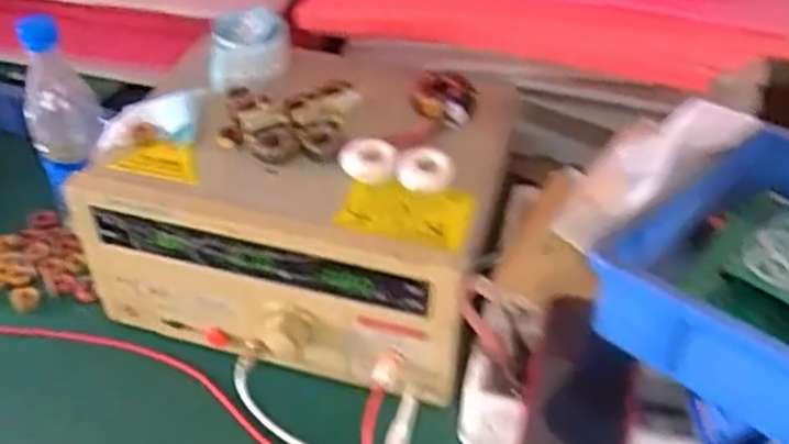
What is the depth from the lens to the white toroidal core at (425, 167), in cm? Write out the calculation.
Opposite edges: (395, 169), (455, 169)
Physical size parallel to the image plane ~ 4.7 cm
Size in the image = 455 - 395 = 60 px
Focal length ~ 820 px
Distance from the camera = focal length * physical size / size in the image = 820 * 4.7 / 60 = 64.2 cm
